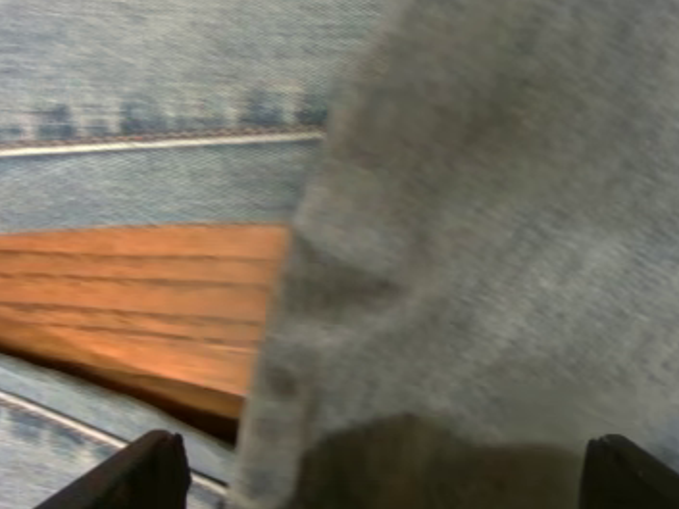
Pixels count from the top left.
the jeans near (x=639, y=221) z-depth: 0.141 m
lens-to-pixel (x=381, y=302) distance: 0.154 m
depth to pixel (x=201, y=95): 0.151 m
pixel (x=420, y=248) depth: 0.150 m
